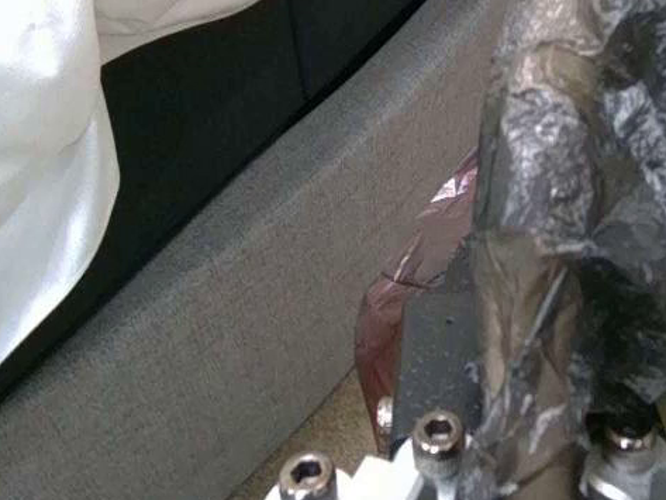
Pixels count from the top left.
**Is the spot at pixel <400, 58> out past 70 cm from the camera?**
No

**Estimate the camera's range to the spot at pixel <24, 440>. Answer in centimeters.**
41.3

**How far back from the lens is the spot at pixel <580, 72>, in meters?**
0.100

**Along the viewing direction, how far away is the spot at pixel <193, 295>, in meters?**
0.457

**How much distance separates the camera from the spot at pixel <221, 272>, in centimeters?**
46.8

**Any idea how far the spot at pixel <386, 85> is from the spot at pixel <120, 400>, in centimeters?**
25.4

